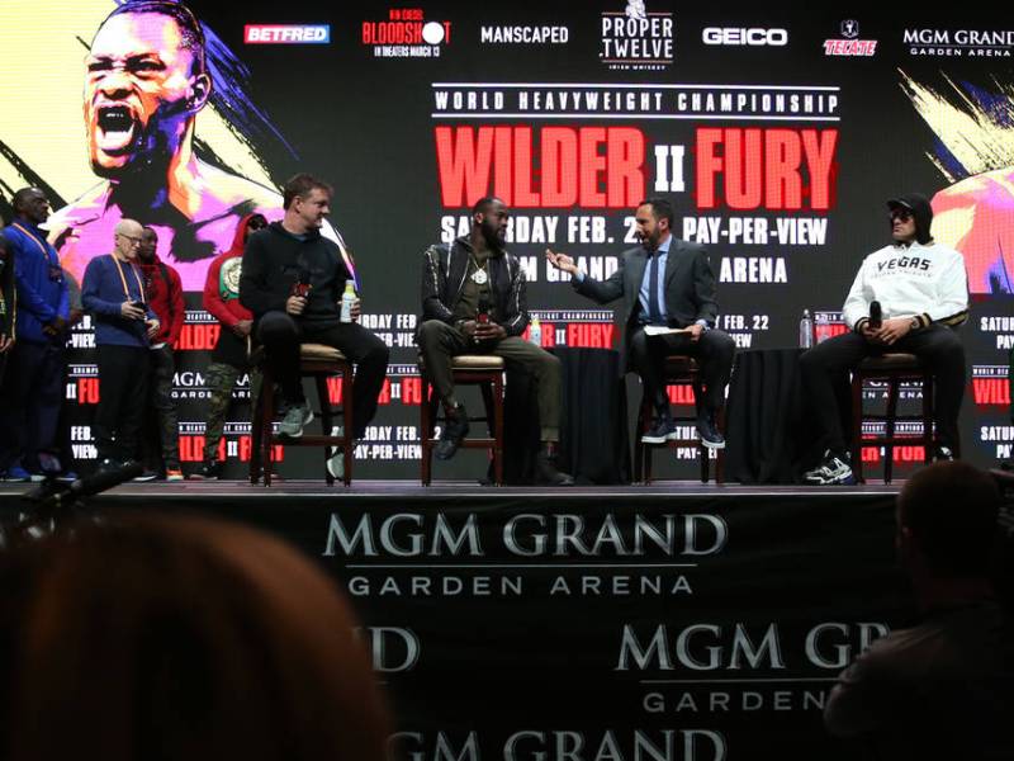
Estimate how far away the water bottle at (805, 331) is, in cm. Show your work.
Edges: (807, 308), (807, 348)
True size ≈ 19.9 cm
Size in pixels = 348 - 308 = 40 px
Focal length ≈ 1210 px
Distance = focal length · true size / size in pixels = 1210 · 19.9 / 40 = 602.0 cm
